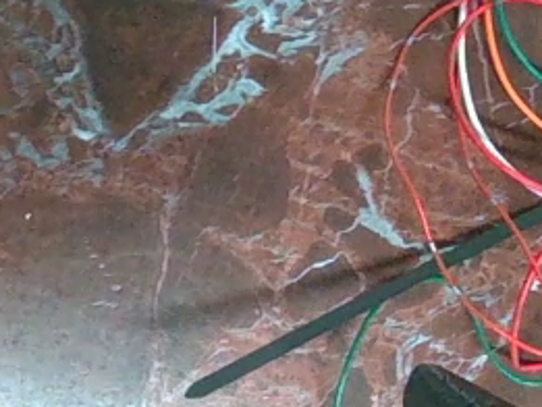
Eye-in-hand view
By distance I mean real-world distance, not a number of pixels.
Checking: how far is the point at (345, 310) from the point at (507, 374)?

67 millimeters.

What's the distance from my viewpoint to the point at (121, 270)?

215 millimeters.

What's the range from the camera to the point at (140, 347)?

220 millimeters.

